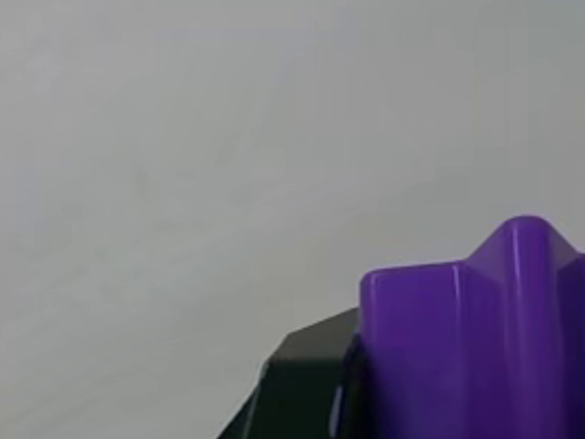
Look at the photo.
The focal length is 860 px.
- How far does the purple plastic block at [531, 402] sit from the spot at pixel [297, 420] (mm)? Reply in plain English.
- approx 20mm
- Tell me how far into the scene the purple plastic block at [531, 402] sits, measured from the camera. [mm] Reply in plain English.
- The depth is 70mm.
- Give the depth of the spot at pixel [223, 322] relative to the camera. [mm] Reply in plain English.
- The spot at pixel [223, 322] sits about 115mm away.
- What's the distance from my viewpoint to the spot at pixel [367, 324] (mm)? Reply in plain English.
- It's about 82mm away.
- In the actual world, the spot at pixel [223, 322] is how far from the spot at pixel [51, 409] (mm)? Reply in plain English.
- Around 25mm, point to point.
- As seen in the photo, which lies farther from the camera: the spot at pixel [73, 352] or the spot at pixel [577, 293]? Reply in plain English.
- The spot at pixel [73, 352], I'd say.
- How far back is the spot at pixel [51, 409] relative to the spot at pixel [297, 420], as seen by the camera (mm)? Reply in plain English.
- 46mm behind.
